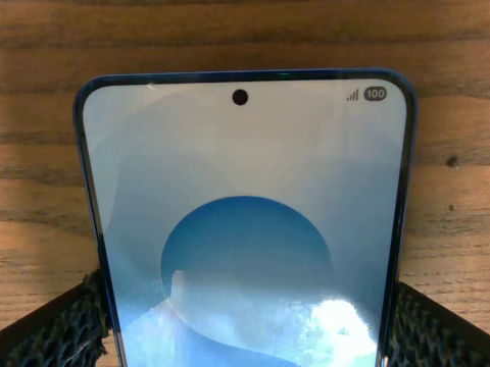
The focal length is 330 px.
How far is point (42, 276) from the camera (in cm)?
9.6
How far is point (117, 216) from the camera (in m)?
0.083
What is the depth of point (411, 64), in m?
0.076
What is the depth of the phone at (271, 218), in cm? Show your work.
Physical size ≈ 7.8 cm
Edges: (93, 218), (402, 218)
Size in pixels = 402 - 93 = 309 px
Depth = focal length * physical size / size in pixels = 330 * 7.8 / 309 = 8.3 cm
